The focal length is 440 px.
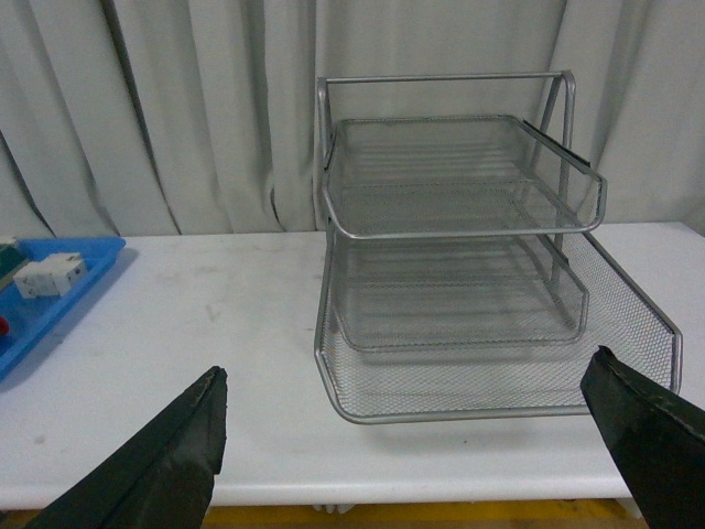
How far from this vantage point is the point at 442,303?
0.569 metres

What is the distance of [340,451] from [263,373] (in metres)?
0.132

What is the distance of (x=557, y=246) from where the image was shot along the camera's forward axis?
49.0 cm

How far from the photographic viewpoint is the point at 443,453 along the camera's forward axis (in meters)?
0.383

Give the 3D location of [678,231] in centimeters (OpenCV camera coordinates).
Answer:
(52.4, -6.1, 70.0)

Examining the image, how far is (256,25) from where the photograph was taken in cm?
56.6

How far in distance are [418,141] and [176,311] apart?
423 millimetres

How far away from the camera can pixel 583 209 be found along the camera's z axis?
0.421 metres

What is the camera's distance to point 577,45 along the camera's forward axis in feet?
1.859

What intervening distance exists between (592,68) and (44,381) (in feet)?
2.540

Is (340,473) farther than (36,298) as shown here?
No

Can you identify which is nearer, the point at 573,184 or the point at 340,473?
the point at 340,473

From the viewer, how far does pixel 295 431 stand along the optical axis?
0.409 metres

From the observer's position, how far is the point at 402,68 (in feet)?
2.011

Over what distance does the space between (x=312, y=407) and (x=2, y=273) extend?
0.525 m

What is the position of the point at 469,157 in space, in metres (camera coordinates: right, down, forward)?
(0.181, -0.175, 0.679)

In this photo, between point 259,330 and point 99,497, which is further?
point 259,330

